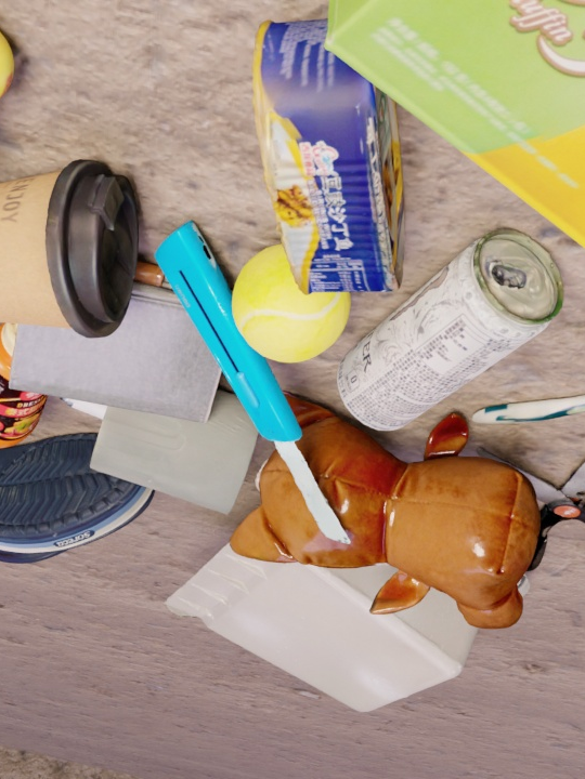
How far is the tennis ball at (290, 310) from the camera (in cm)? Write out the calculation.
Edge pixels: (239, 273), (335, 342)
Physical size ≈ 6.5 cm
Apparent size = √((335 - 239)² + (342 - 273)²) = 118 px
Focal length ≈ 990 px
Depth = focal length × physical size / apparent size = 990 × 6.5 / 118 = 54.5 cm
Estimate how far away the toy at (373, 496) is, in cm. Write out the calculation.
Edge pixels: (257, 482), (540, 533)
Physical size ≈ 19.4 cm
Apparent size = √((540 - 257)² + (533 - 482)²) = 288 px
Depth = focal length × physical size / apparent size = 990 × 19.4 / 288 = 66.7 cm
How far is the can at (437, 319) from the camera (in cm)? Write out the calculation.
Edge pixels: (342, 402), (551, 255)
Physical size ≈ 14.4 cm
Apparent size = √((551 - 342)² + (402 - 255)²) = 256 px
Depth = focal length × physical size / apparent size = 990 × 14.4 / 256 = 55.7 cm
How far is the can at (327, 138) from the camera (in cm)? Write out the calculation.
Edge pixels: (317, 18), (350, 293)
Physical size ≈ 12.5 cm
Apparent size = √((350 - 317)² + (293 - 18)²) = 277 px
Depth = focal length × physical size / apparent size = 990 × 12.5 / 277 = 44.7 cm
